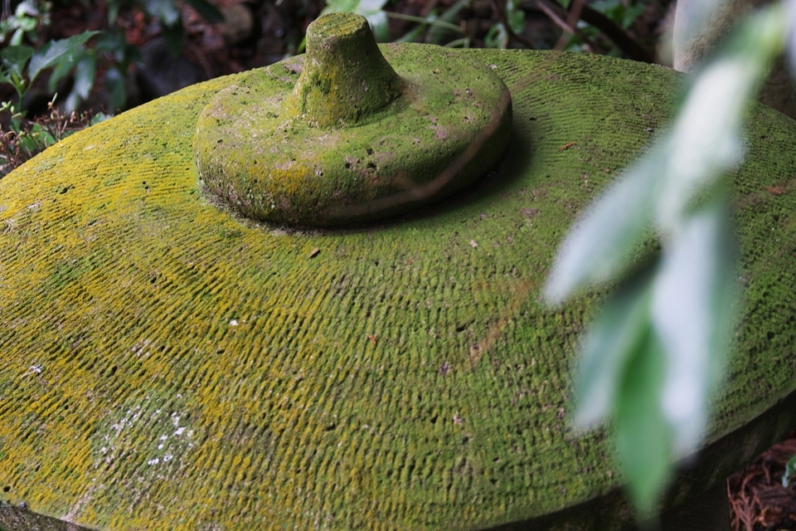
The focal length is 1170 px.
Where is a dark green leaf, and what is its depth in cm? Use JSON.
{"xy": [643, 426], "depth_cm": 49.8}
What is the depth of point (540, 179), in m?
1.17
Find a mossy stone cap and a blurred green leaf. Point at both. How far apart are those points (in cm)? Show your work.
Mossy stone cap: at (353, 130), depth ≈ 115.3 cm
Blurred green leaf: at (694, 318), depth ≈ 49.5 cm
Gap in the image plane ≈ 22.9 cm
Depth gap = 115.3 − 49.5 = 65.8 cm
Distance = √(gap in the image plane² + depth gap²) = √(22.9² + 65.8²) = 69.7 cm
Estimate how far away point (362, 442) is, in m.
0.93
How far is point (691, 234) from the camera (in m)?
0.51
